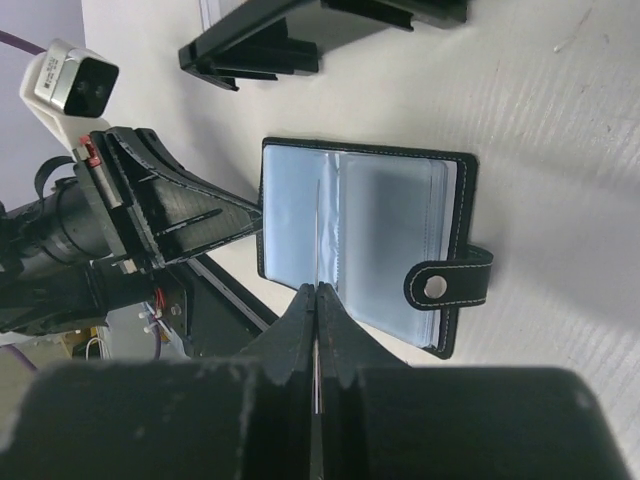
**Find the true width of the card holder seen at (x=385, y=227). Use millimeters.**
102mm

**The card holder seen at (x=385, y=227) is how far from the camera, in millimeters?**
212mm

